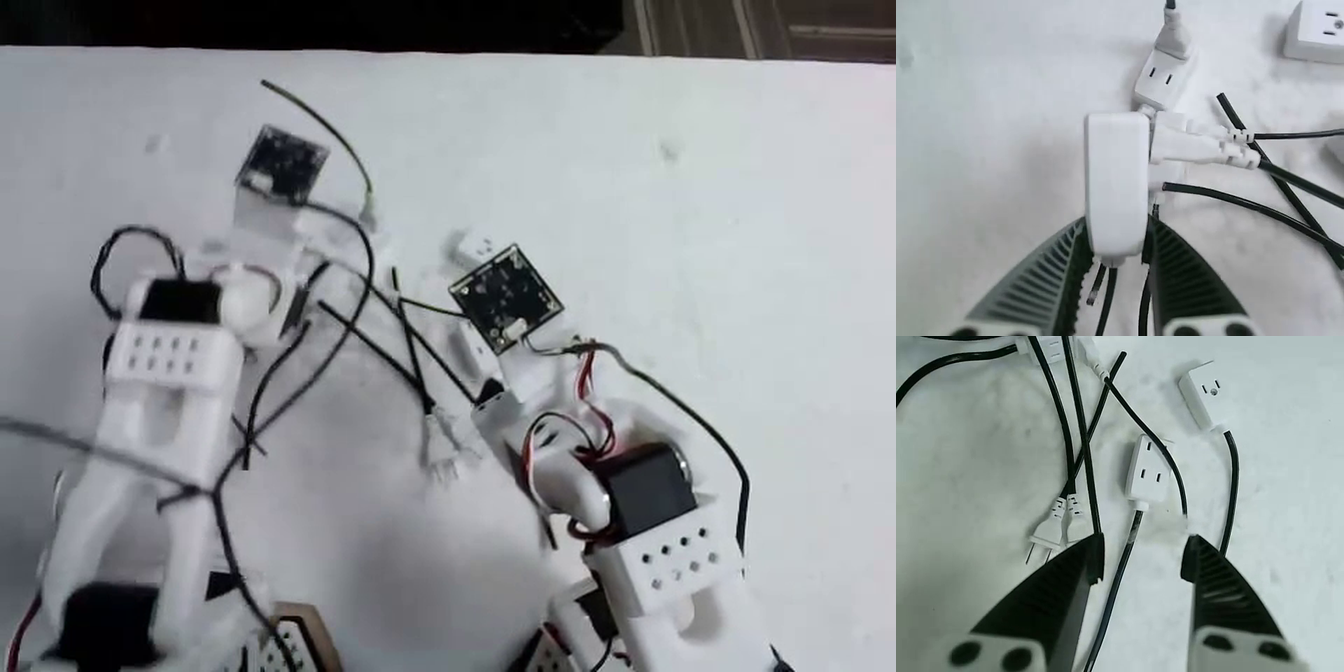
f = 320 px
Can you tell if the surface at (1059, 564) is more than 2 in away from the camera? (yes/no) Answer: yes
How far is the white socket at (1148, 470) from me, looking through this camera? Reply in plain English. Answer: The image puts the white socket at (1148, 470) at a depth of 9.2 in.
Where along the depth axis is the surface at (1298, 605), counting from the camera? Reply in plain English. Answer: The distance from the camera to the surface at (1298, 605) is 9.9 in.
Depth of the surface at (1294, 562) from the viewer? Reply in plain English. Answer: The surface at (1294, 562) lies at roughly 10.2 in from the camera.
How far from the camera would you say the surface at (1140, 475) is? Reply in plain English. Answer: From where the picture was taken, the surface at (1140, 475) is about 9.2 in away.
